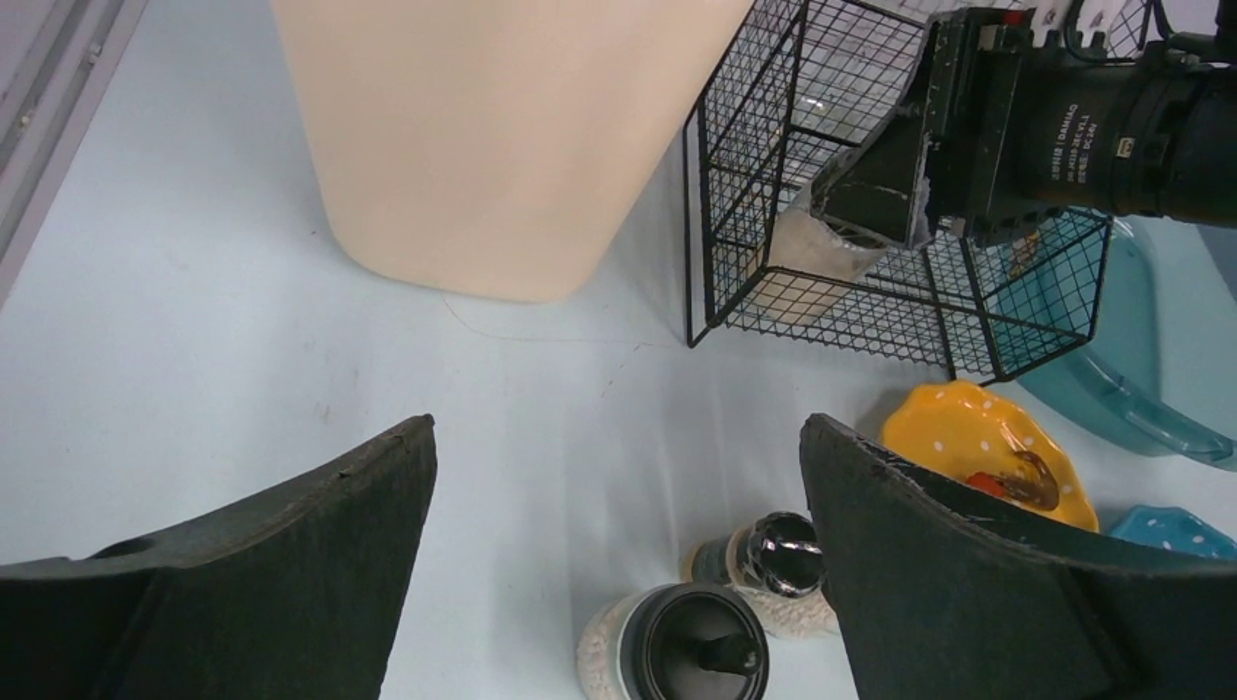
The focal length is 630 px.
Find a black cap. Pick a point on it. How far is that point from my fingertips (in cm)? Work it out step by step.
Where the fingertips would meet: at (616, 431), depth ≈ 14.9 cm
Black cap: at (693, 656), depth ≈ 26.1 cm
Ahead = object depth - fingertip depth = 26.1 - 14.9 = 11.2 cm
Right of the fingertips ≈ 3.1 cm
Down from the fingertips ≈ 10.9 cm
Total distance = sqrt(ahead^2 + right^2 + down^2) = sqrt(11.2^2 + 3.1^2 + 10.9^2) = 15.9 cm
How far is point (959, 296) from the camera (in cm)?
54.9
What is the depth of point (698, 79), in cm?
27.0
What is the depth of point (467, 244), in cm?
36.3
